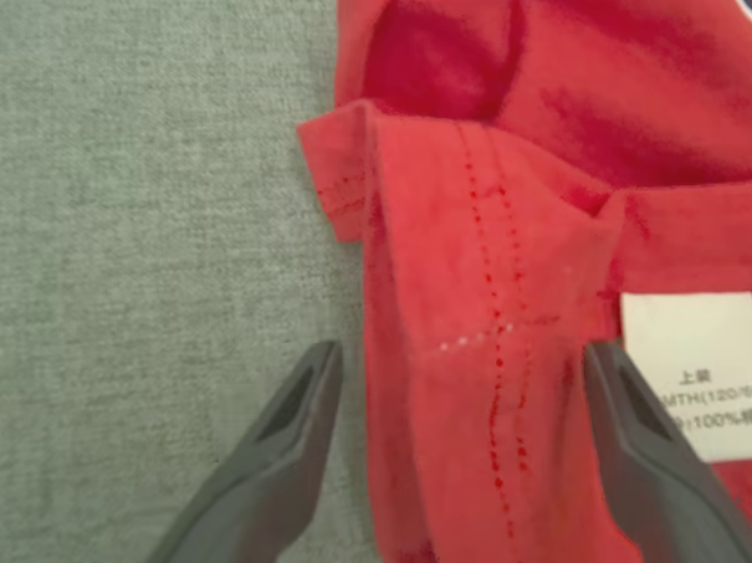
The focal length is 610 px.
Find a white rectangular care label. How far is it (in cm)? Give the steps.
Location: (691, 333)
Endpoints: (684, 294), (725, 459)
Apparent size = √((725 − 684)² + (459 − 294)²) = 170 px
True size ≈ 2.9 cm
Distance = focal length × true size ÷ apparent size = 610 × 2.9 ÷ 170 = 10.4 cm
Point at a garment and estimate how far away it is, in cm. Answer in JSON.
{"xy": [659, 112], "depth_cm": 10.8}
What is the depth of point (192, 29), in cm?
12.4
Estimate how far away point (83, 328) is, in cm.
9.8
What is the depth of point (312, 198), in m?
0.12
